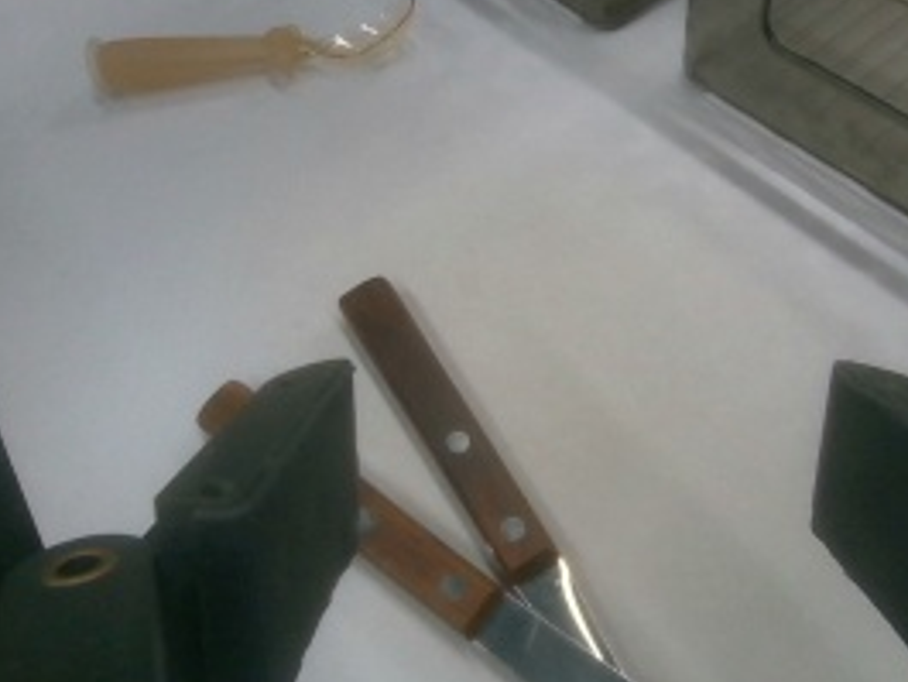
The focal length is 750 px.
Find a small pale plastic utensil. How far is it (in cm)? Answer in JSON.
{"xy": [149, 63], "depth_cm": 28.3}
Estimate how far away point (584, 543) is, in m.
0.181
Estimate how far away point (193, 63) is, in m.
0.284
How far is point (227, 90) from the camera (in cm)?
28.6
